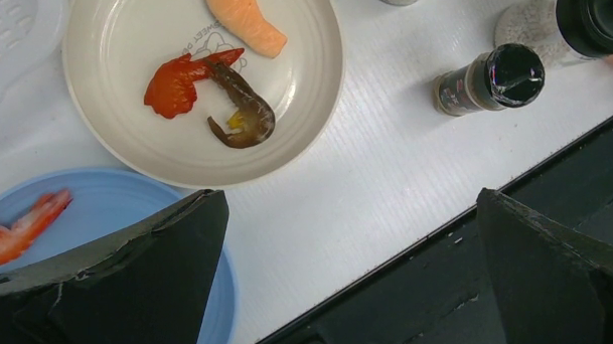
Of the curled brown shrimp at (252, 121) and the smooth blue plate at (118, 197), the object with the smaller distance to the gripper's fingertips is the curled brown shrimp.
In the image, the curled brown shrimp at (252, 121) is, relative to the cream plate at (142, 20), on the right.
